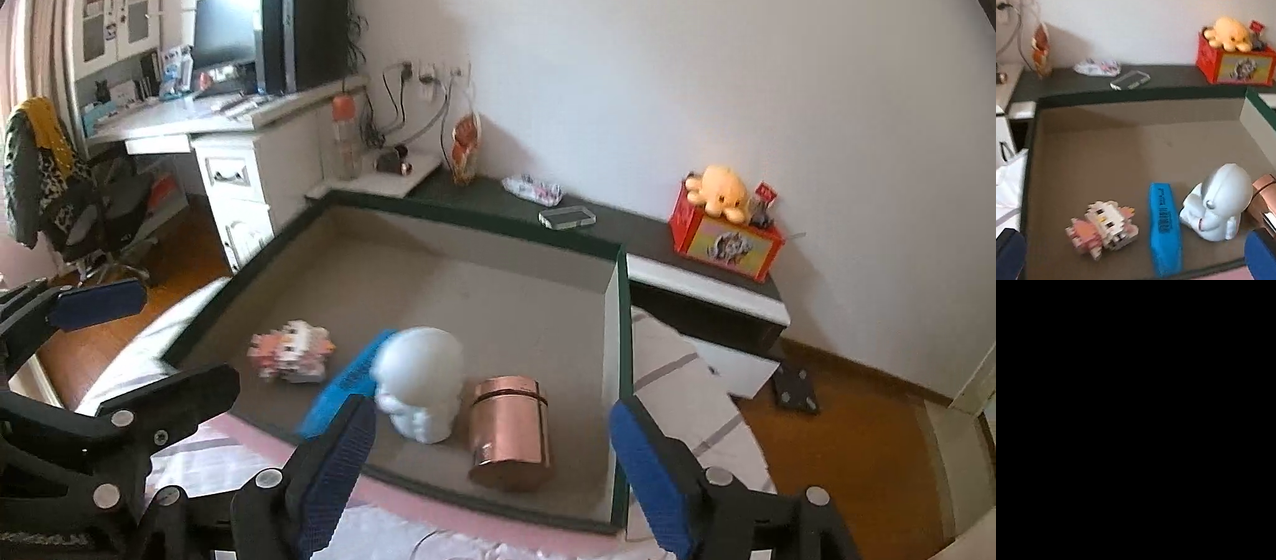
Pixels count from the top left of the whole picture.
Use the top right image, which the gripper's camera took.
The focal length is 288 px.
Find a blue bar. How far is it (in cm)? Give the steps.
Pixel: (1165, 227)
Edges: (1149, 231), (1180, 227)
Apparent size = √((1180 − 1149)² + (231 − 227)²) = 31 px
Actual size ≈ 2.6 cm
Distance from the camera = focal length × actual size / apparent size = 288 × 2.6 / 31 = 24.2 cm
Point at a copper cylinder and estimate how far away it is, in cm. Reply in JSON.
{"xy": [1275, 203], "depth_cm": 22.5}
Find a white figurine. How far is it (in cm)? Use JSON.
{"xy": [1217, 201], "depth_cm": 21.0}
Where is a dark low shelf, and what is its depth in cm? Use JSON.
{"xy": [1167, 78], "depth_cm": 116.9}
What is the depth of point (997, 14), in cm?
100.5
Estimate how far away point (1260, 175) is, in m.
0.308
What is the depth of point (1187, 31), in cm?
119.7
